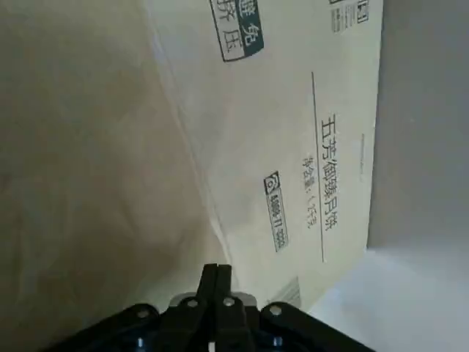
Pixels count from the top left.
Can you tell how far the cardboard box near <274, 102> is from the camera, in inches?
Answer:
The image puts the cardboard box near <274, 102> at a depth of 7.1 inches.
